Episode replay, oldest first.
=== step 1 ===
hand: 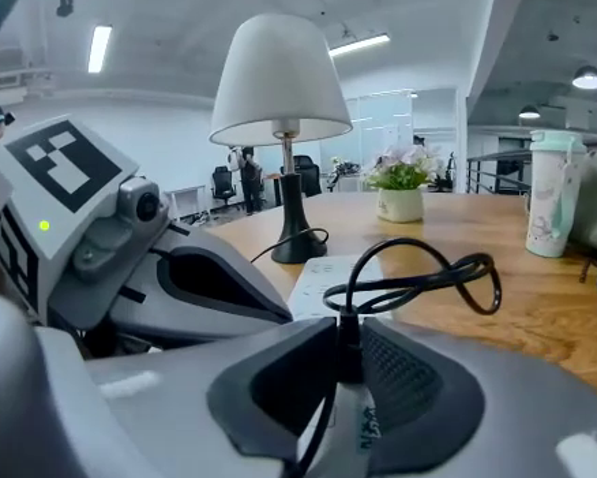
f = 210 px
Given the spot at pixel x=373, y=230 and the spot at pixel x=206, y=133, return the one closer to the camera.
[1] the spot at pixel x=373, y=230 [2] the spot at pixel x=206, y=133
[1] the spot at pixel x=373, y=230
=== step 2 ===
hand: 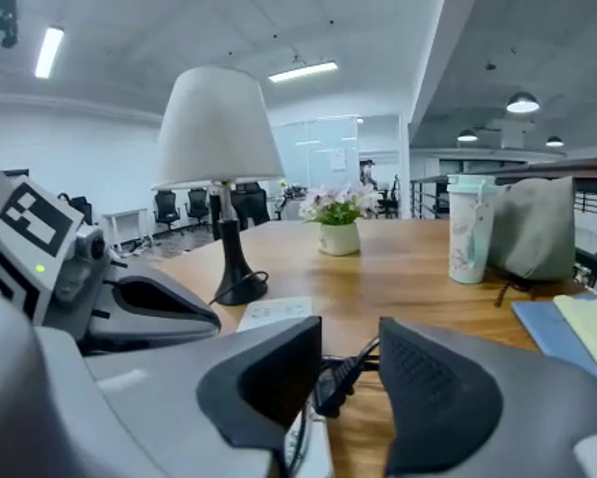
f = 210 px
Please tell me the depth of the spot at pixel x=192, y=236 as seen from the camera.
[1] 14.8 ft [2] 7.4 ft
[1] 14.8 ft
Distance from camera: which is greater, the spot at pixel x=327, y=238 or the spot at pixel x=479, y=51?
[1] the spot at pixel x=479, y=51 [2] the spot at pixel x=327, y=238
[1] the spot at pixel x=479, y=51
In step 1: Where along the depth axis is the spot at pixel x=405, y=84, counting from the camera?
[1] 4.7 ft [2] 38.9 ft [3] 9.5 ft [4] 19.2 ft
[3] 9.5 ft
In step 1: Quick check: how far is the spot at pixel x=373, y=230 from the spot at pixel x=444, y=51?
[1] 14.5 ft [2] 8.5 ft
[1] 14.5 ft
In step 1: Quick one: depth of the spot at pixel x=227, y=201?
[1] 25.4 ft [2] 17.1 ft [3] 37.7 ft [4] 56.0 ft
[2] 17.1 ft
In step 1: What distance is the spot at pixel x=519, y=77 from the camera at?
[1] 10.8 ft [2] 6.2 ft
[2] 6.2 ft
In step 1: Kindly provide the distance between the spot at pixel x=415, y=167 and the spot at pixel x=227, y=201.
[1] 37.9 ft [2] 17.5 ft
[2] 17.5 ft
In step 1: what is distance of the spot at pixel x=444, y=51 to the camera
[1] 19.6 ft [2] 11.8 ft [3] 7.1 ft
[3] 7.1 ft
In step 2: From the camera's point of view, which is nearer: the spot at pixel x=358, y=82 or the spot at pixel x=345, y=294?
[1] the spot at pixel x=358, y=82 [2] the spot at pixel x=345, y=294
[2] the spot at pixel x=345, y=294
